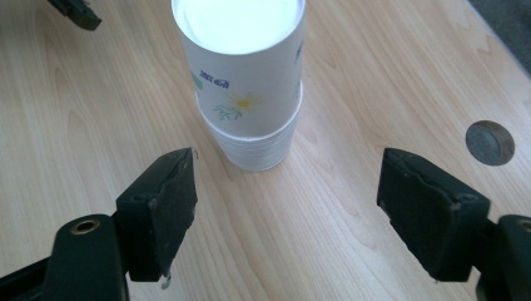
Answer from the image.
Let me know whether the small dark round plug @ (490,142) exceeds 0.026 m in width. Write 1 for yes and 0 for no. 1
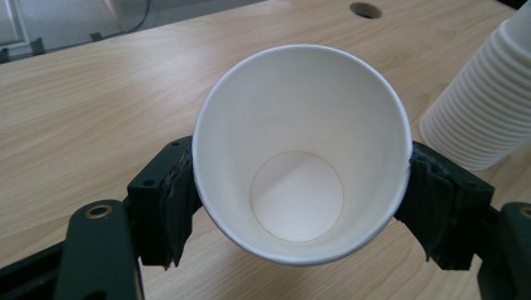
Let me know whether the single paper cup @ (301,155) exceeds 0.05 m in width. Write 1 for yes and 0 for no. 1
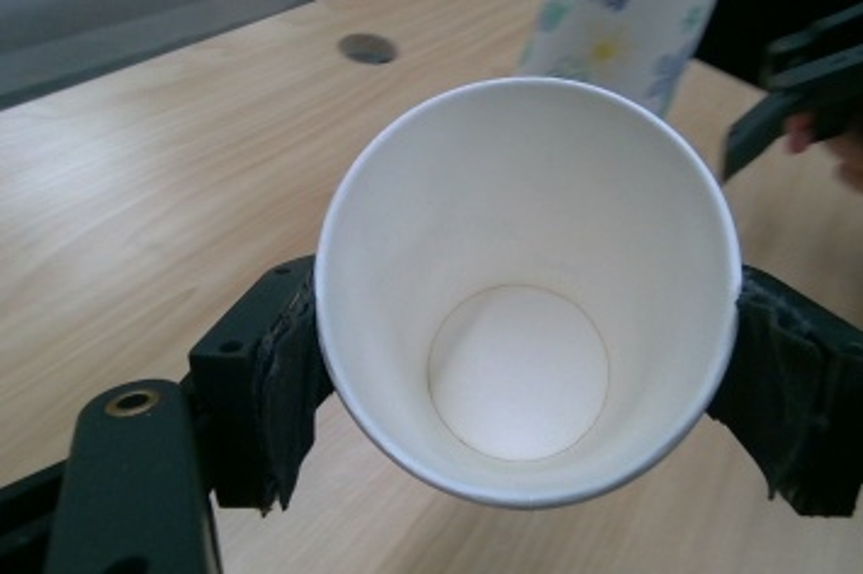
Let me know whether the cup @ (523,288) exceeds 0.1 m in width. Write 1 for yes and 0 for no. 0
